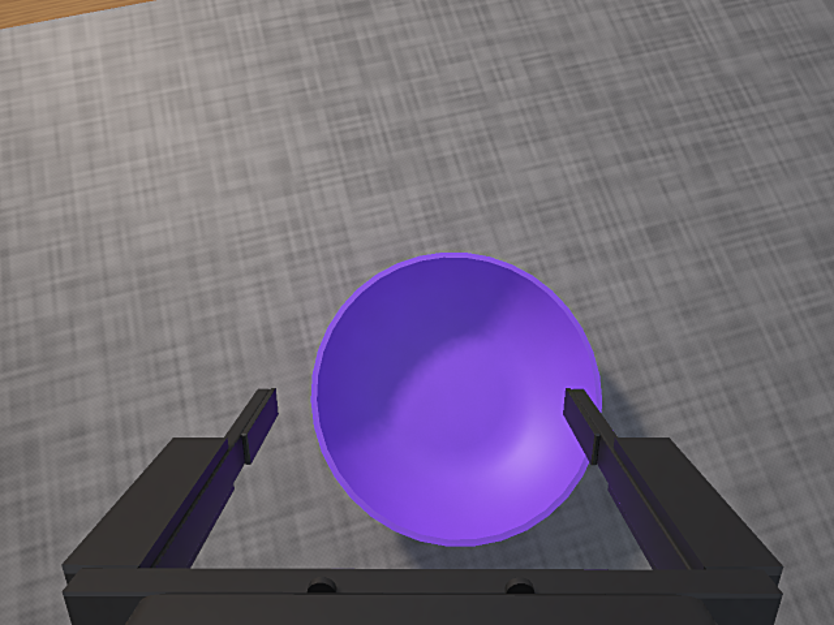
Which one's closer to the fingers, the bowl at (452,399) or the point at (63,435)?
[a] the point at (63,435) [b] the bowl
b

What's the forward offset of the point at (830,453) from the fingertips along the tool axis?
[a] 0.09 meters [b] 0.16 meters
a

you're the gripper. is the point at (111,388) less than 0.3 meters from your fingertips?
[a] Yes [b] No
a

